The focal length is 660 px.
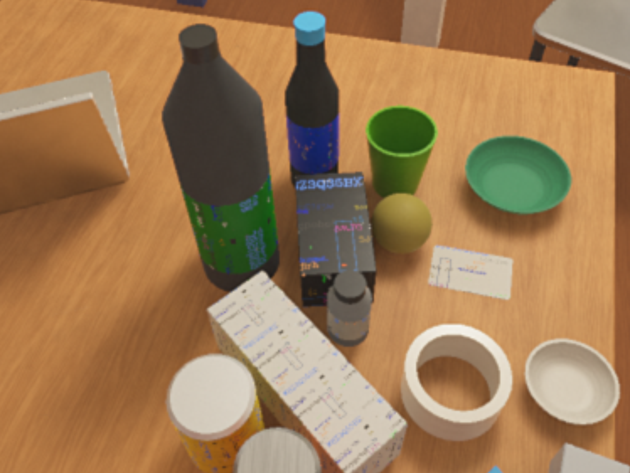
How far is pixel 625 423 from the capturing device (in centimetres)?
140.7

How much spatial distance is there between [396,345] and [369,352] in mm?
29

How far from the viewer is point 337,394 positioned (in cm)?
57.2

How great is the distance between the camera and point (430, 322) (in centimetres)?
70.1

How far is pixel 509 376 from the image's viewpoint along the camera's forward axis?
61.4 cm

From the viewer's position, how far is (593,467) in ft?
1.846

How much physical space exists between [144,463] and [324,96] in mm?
403

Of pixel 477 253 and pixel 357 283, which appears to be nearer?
pixel 357 283

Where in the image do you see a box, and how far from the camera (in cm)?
(309,384), 57.8 cm

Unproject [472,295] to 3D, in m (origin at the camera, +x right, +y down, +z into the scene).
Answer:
(0.169, 0.063, 0.719)

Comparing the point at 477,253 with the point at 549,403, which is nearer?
the point at 549,403

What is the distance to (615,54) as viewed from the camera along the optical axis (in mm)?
1388

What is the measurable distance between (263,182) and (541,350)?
1.043 feet

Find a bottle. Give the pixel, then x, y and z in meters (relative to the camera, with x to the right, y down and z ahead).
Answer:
[312, 103], at (-0.003, -0.139, 0.686)

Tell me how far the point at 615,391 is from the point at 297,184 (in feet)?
1.225

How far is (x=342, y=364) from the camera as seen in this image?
0.588 metres

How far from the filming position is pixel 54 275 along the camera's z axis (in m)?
0.744

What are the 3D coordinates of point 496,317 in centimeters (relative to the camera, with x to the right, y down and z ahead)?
(18.9, 8.4, 70.3)
